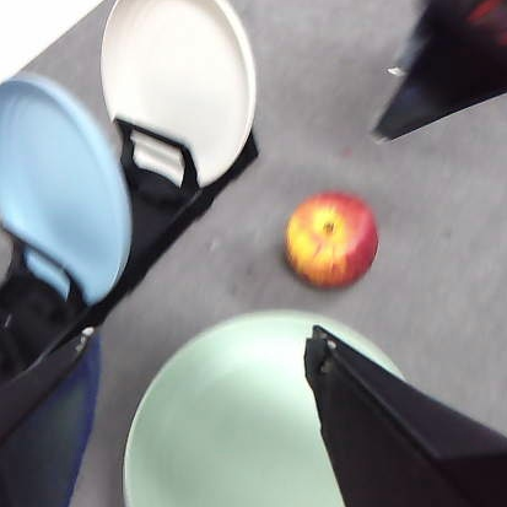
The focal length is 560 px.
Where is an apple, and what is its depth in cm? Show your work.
Location: (330, 239)
Edges: (332, 192), (332, 287)
Span in pixels = 287 - 192 = 95 px
Real span ≈ 7.6 cm
Distance from the camera = focal length * real span / span in pixels = 560 * 7.6 / 95 = 44.8 cm
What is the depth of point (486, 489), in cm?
6.5
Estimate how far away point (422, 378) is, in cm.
40.0
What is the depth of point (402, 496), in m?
0.086
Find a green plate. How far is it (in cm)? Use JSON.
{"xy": [232, 431], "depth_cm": 41.0}
